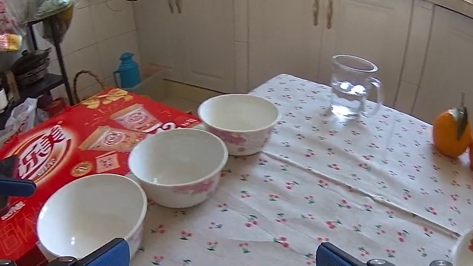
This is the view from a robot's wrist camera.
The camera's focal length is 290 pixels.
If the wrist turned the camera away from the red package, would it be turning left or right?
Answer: right
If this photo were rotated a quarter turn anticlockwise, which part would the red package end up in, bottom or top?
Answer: bottom
